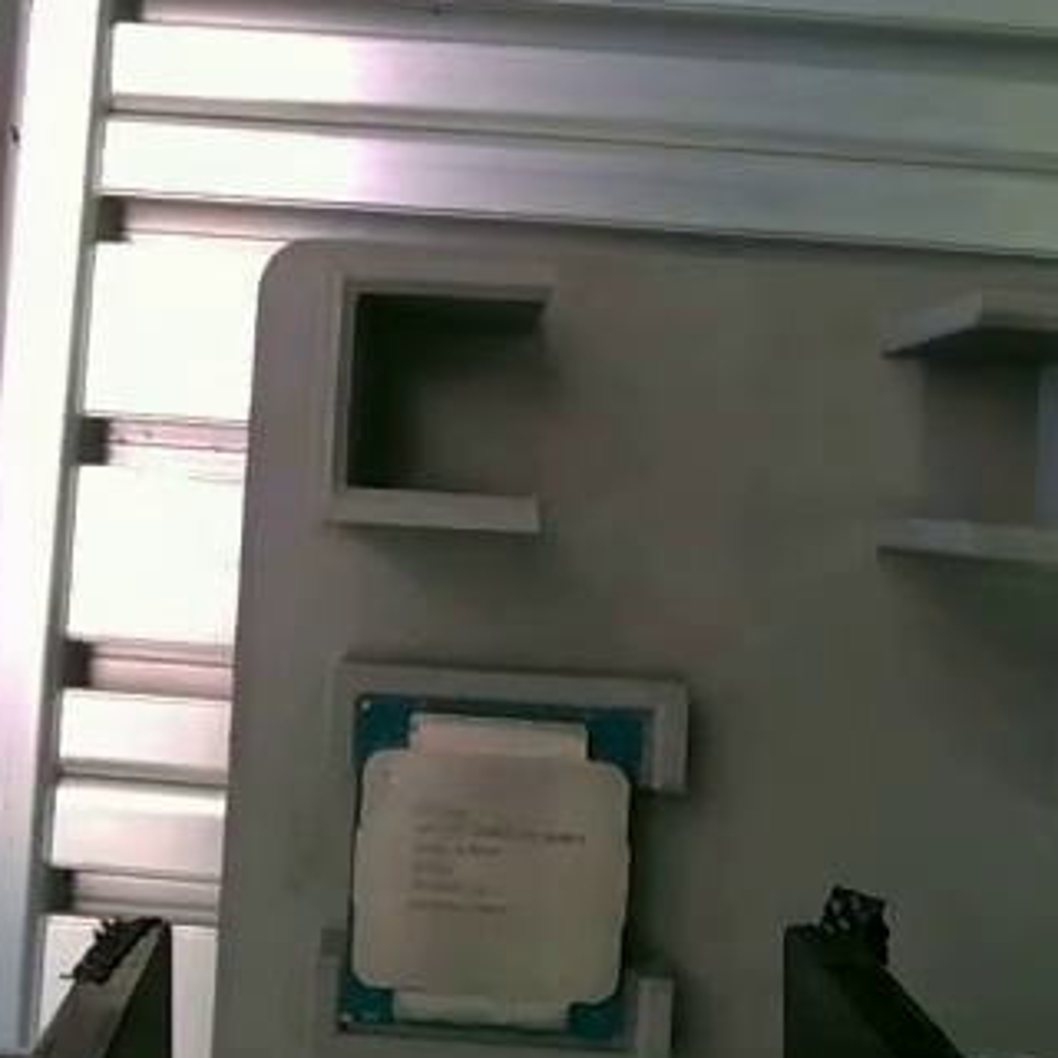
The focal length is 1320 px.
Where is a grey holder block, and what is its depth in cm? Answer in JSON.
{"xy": [1056, 398], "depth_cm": 21.5}
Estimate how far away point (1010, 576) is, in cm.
22.2
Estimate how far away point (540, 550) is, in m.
0.224
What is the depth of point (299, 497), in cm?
22.6
